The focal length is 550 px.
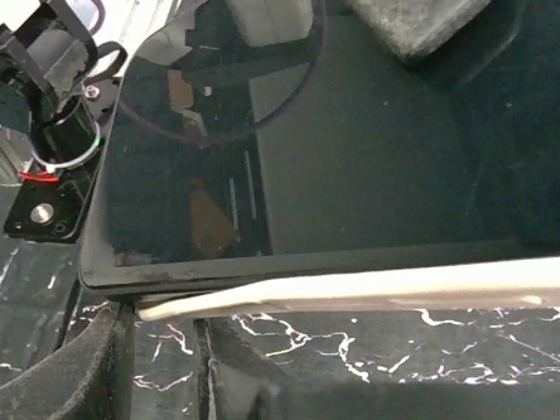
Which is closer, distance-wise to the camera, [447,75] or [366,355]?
[447,75]

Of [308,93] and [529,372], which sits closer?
[308,93]

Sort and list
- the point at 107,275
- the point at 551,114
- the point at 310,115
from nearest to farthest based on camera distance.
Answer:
the point at 551,114
the point at 310,115
the point at 107,275

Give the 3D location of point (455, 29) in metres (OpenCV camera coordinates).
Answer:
(0.022, -0.022, 0.074)

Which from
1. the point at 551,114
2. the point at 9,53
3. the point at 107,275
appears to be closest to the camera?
the point at 551,114

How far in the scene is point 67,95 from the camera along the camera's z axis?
0.40 meters

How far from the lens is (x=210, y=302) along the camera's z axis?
0.10 metres

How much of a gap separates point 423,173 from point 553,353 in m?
0.35

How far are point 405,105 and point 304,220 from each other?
2.1cm

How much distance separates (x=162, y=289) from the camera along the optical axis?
0.350 ft

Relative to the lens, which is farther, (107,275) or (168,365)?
(168,365)

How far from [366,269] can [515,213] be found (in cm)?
1.8

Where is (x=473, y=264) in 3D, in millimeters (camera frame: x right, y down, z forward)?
(21, 6, 63)

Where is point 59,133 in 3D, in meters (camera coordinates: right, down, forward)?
(-0.185, -0.065, 0.441)

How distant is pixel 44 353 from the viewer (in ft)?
1.25

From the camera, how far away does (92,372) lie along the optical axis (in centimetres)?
8.5

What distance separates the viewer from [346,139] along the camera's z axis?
0.268ft

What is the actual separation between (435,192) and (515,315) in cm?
35.4

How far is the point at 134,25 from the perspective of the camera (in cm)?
60.9

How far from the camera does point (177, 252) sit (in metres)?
0.10

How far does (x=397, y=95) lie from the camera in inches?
3.12

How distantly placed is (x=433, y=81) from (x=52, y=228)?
1.398ft

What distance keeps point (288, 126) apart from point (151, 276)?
1.62 inches
